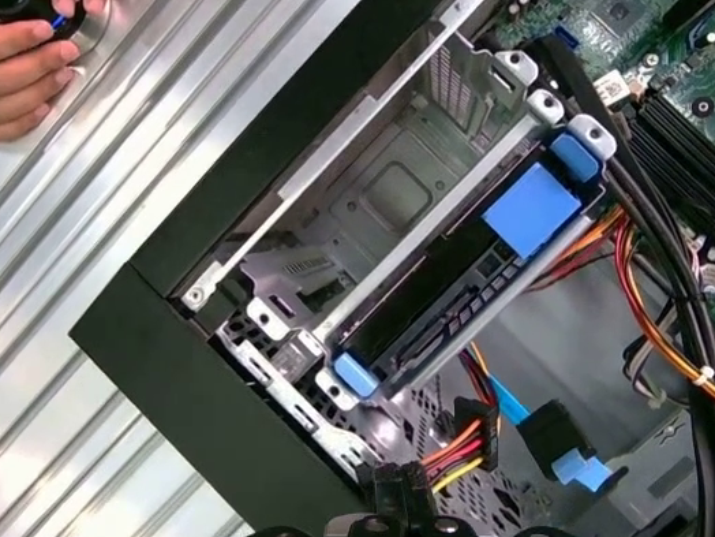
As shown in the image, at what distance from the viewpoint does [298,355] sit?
7.71 inches

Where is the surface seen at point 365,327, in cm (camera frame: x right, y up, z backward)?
(0.3, -2.1, -19.6)

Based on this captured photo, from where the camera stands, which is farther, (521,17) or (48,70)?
(48,70)

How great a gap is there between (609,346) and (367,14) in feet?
0.846

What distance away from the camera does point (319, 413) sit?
197mm

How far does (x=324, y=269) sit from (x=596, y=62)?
0.195m

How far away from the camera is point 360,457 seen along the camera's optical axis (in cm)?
18.3

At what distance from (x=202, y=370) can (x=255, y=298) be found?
0.031 metres

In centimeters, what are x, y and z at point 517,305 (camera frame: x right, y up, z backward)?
(10.0, -2.3, -33.6)

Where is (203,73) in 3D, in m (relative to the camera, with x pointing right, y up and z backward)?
(-0.102, 0.129, -0.355)

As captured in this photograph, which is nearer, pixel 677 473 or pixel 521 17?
pixel 677 473

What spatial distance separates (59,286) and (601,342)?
0.367 meters

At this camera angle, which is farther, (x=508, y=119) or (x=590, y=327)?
(x=590, y=327)

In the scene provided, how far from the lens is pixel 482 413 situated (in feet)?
0.607

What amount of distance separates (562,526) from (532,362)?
0.337ft

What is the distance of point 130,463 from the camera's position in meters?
0.385

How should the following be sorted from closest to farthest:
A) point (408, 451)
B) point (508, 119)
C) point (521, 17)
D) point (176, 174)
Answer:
point (508, 119)
point (408, 451)
point (521, 17)
point (176, 174)

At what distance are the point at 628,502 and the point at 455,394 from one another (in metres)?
0.111

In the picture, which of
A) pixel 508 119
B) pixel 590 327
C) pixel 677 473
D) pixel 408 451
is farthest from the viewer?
pixel 590 327

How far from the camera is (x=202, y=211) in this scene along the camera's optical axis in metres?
0.178

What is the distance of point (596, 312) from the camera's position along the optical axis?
1.082 ft

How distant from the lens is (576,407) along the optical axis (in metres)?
0.335

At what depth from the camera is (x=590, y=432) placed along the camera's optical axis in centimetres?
33.5
